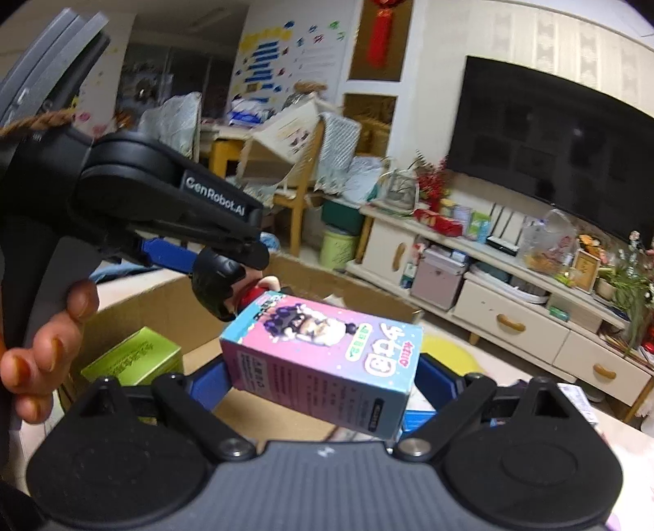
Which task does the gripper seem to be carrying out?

Picking up or placing a small box

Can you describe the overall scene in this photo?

A black gripper is in the foreground of a home living room, with a small printed box between its jaws above an open cardboard box. Behind it, a long cabinet with plants and household items stands below a wall-mounted television. Chairs draped with cloth and a wall with colourful decorations are visible further back.

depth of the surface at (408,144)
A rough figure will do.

5 feet

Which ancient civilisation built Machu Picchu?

The Inca

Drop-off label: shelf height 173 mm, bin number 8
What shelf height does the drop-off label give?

The label gives a shelf height of 173 mm.

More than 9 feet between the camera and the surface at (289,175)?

No

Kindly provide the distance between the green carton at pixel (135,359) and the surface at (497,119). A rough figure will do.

5 feet

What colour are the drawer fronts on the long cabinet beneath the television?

The drawer fronts are white or cream.

